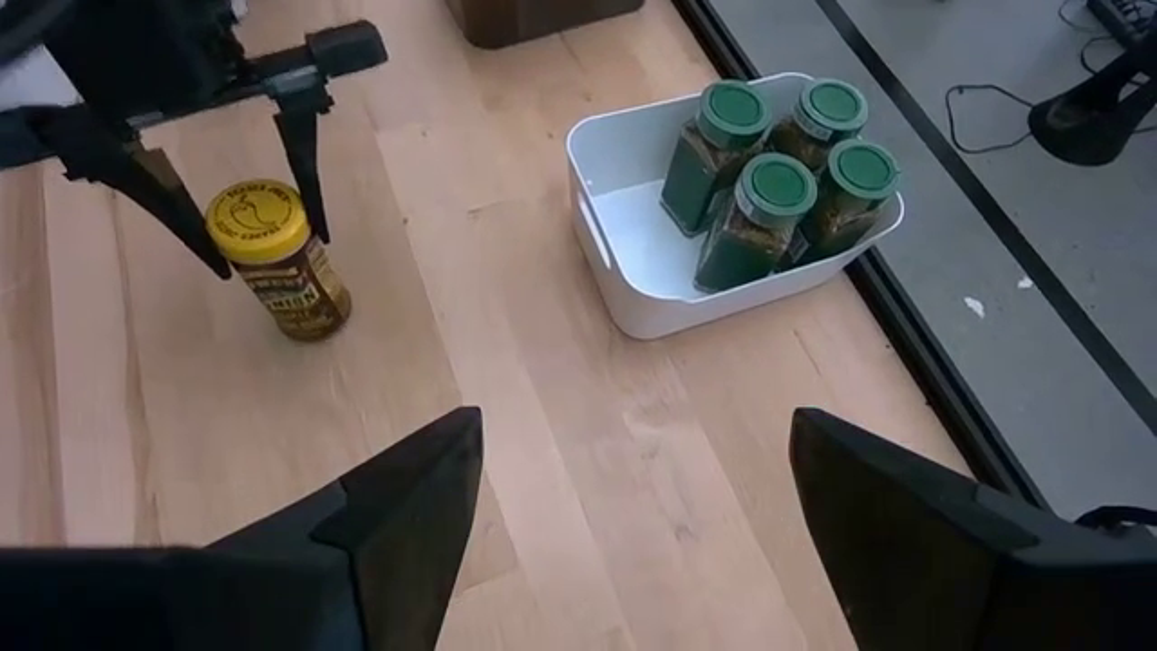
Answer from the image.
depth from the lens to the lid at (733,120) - 35 cm
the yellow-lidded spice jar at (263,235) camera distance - 30 cm
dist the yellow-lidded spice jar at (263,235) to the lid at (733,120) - 27 cm
